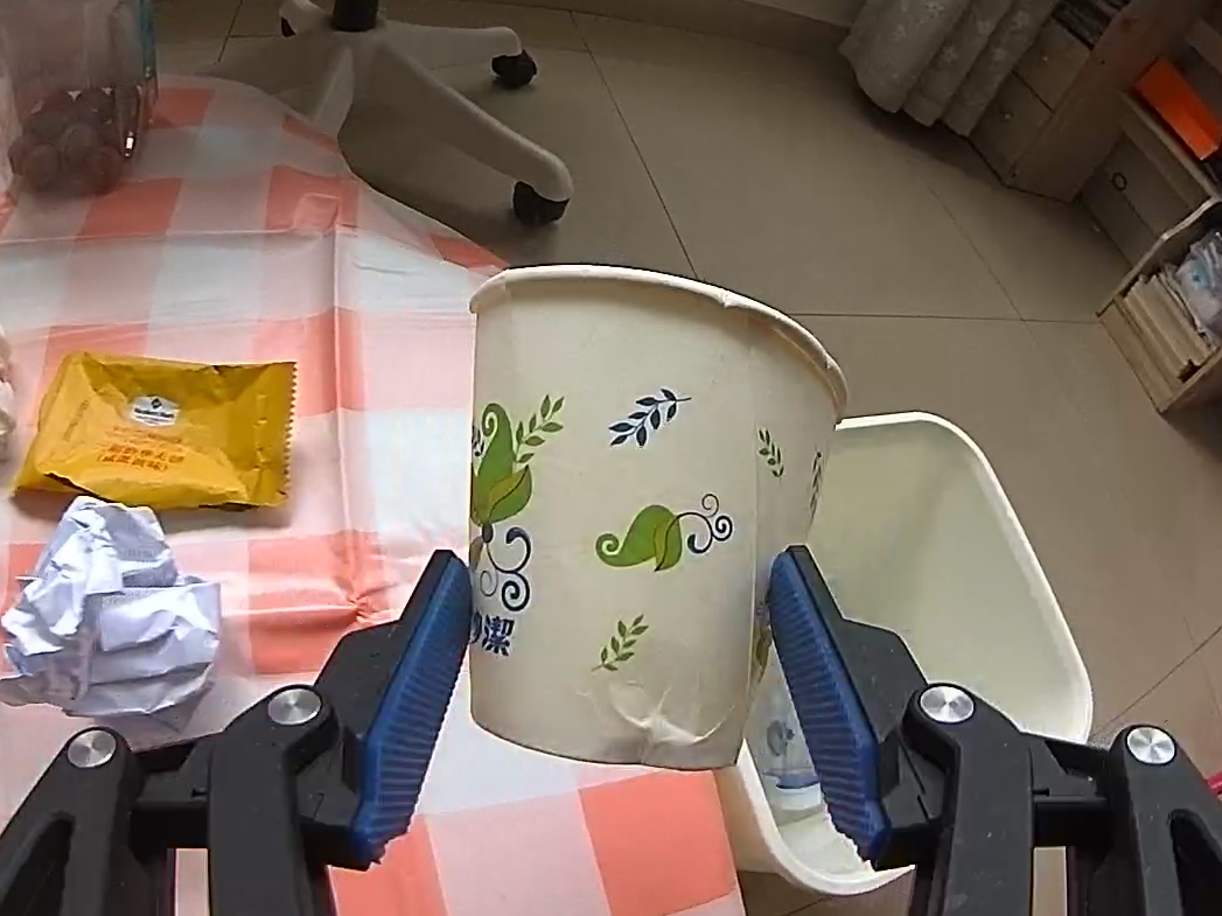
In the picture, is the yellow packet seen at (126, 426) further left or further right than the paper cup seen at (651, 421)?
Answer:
Left.
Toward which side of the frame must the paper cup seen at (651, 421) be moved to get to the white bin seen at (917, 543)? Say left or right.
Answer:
Right.
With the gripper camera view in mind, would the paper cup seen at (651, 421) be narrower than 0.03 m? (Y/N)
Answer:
N.
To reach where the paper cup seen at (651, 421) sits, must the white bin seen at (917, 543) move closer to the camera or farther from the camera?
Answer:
Closer.
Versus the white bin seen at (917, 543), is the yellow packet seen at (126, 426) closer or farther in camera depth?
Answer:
Closer.
